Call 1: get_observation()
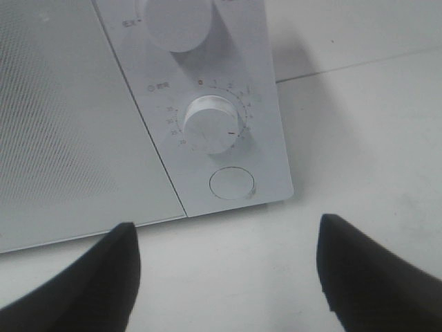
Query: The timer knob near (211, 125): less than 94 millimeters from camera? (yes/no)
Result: No.
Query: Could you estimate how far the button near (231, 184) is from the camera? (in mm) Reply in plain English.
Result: I'd say 274 millimeters.
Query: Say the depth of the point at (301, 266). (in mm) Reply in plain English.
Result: I'd estimate 252 millimeters.
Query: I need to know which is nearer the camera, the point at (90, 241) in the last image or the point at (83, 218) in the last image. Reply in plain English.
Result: That's the point at (90, 241) in the last image.
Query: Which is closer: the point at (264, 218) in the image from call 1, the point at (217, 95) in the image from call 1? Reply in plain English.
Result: Looks like the point at (217, 95) in the image from call 1.
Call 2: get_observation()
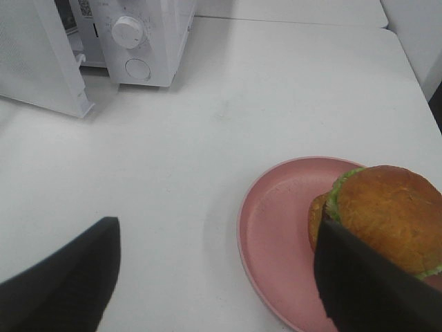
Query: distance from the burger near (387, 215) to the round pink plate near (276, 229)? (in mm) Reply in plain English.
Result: Best guess: 124 millimeters.
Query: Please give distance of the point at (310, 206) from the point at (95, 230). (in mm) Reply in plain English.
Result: Straight line: 319 millimeters.
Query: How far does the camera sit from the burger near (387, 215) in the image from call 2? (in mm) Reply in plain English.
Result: The depth is 278 millimeters.
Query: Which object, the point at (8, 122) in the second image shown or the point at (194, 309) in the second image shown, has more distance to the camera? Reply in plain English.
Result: The point at (8, 122) in the second image shown is further away.
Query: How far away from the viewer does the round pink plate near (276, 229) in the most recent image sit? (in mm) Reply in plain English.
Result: It's about 374 millimeters away.
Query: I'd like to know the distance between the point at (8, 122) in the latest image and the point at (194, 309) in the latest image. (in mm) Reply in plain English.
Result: I'd say 372 millimeters.
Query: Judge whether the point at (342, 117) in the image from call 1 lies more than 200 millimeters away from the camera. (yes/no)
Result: Yes.
